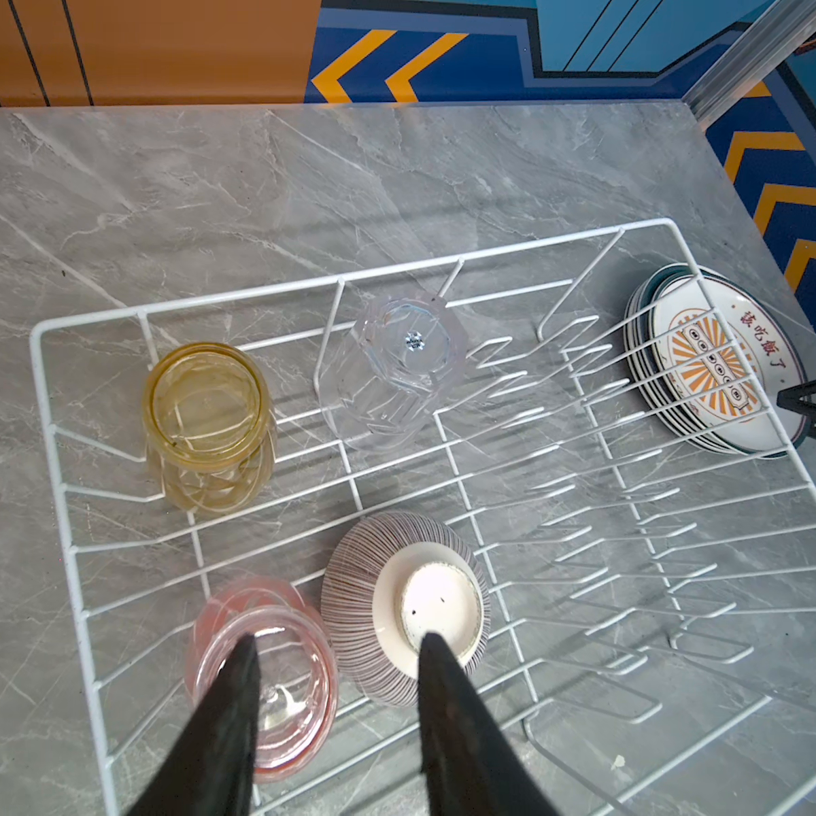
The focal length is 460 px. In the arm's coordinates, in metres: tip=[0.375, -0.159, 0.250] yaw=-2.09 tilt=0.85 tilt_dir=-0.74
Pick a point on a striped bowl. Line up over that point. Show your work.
Striped bowl: at (404, 599)
Going straight down, the gripper lands at: (269, 622)
Error right in the image ≈ 0.075 m
Error up in the image ≈ 0.007 m
Image right, in the arm's axes = (cos(yaw), sin(yaw)) = (cos(-2.09), sin(-2.09)) = (-0.496, -0.868)
Image up, in the arm's axes = (-sin(yaw), cos(yaw)) = (0.868, -0.496)
Move = error right · image right + error up · image up = 0.075 · (-0.496, -0.868) + 0.007 · (0.868, -0.496) = (-0.031, -0.069) m
Goal = tip + move = (0.375, -0.159) + (-0.031, -0.069) = (0.344, -0.228) m
Length of the move = √((-0.031)² + (-0.069)²) = 0.076 m
Lined up already (within 0.02 m)? 0.076 ≥ 0.02, so no
